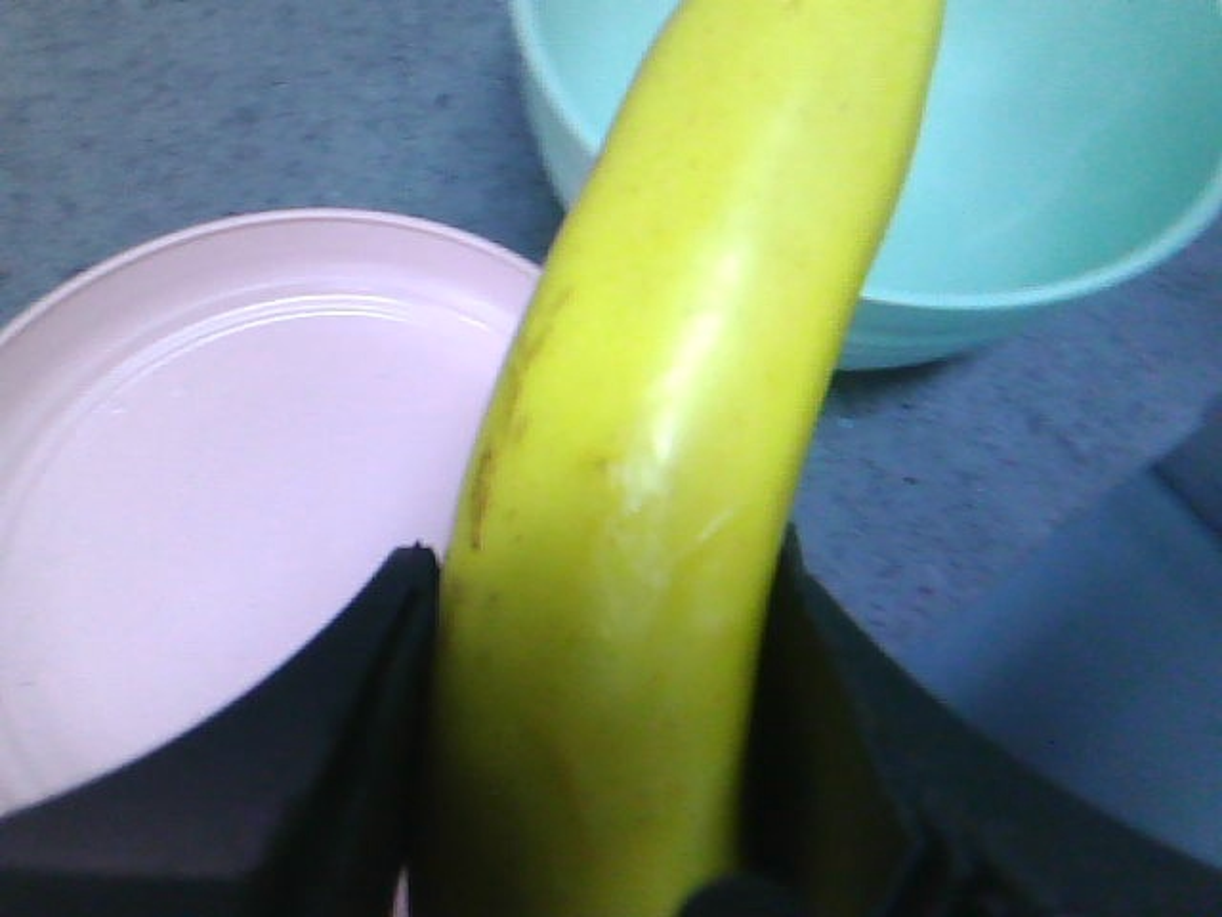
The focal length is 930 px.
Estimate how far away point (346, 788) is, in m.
0.081
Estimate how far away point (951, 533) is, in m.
0.284
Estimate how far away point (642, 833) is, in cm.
9.9
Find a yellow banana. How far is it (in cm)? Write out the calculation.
Location: (669, 459)
Endpoints: (492, 406), (795, 484)
Size in pixels = √((795 − 492)² + (484 − 406)²) = 313 px
Real size ≈ 3.7 cm
Depth = focal length × real size ÷ size in pixels = 930 × 3.7 ÷ 313 = 11.0 cm
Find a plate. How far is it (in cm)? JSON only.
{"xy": [209, 497], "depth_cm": 25.8}
